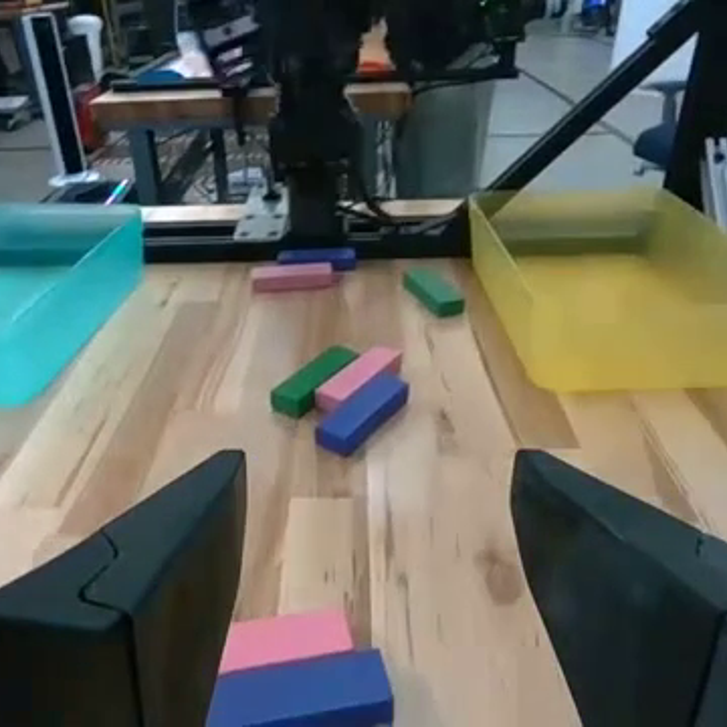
Q1. Is the green block at column 293, row 392 within a radius of 55 cm around the gripper fingertips?
A: No
B: Yes
A1. B

Q2. How far is the blue block at column 378, row 400 from the end of the gripper fingers?
A: 31.7 cm
B: 16.6 cm
C: 8.6 cm
A2. A

Q3. Along the approach axis only, how far from the fingertips to the pink block at column 378, row 360?
A: 34.2 cm
B: 59.6 cm
A3. A

